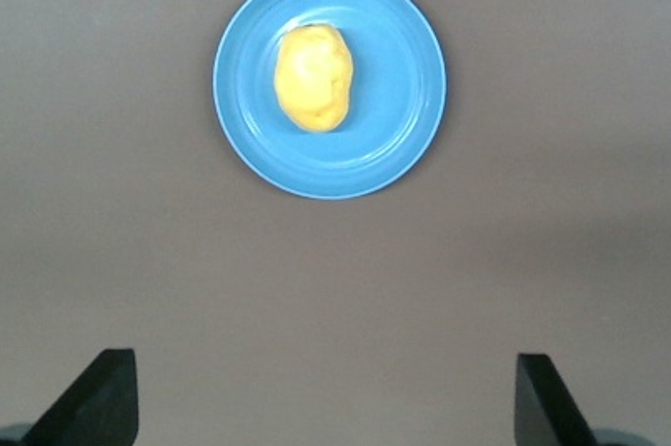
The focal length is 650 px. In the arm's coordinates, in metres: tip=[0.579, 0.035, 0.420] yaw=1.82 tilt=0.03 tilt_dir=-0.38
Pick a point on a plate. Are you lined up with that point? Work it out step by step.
Plate: pixel (388, 130)
Going straight down, the gripper lands at: (367, 133)
Gap right in the image ~ 0.019 m
Gap up in the image ~ 0.002 m
Image right, in the arm's axes = (cos(yaw), sin(yaw)) = (cos(1.82), sin(1.82)) = (-0.247, 0.969)
Image up, in the arm's axes = (-sin(yaw), cos(yaw)) = (-0.969, -0.247)
Move = gap right * image right + gap up * image up = 0.019 * (-0.247, 0.969) + 0.002 * (-0.969, -0.247) = (-0.007, 0.018) m
Goal = tip + move = (0.579, 0.035) + (-0.007, 0.018) = (0.572, 0.053) m
Length of the move = sqrt((-0.007)**2 + 0.018**2) = 0.019 m
Lined up (within 0.02 m)? 0.019 < 0.02, so yes
